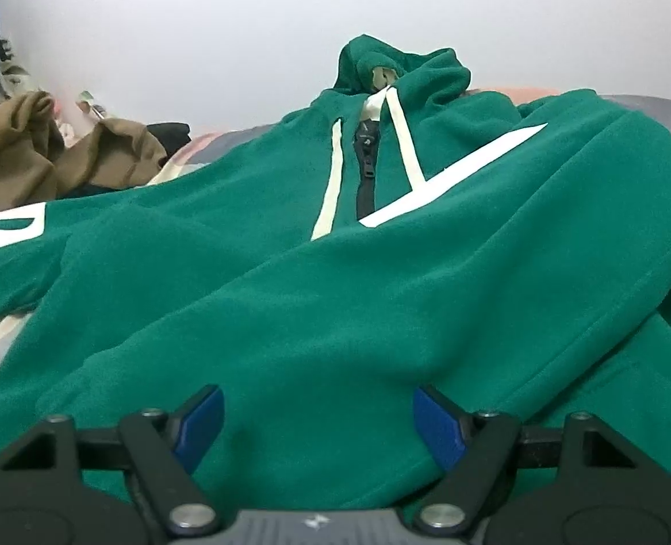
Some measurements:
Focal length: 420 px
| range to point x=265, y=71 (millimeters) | 1605 |
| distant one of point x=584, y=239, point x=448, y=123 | point x=448, y=123 |
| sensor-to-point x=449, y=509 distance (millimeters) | 58 |
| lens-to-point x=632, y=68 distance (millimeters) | 1245 |
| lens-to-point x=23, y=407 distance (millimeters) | 191 |
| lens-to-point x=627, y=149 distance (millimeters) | 182 |
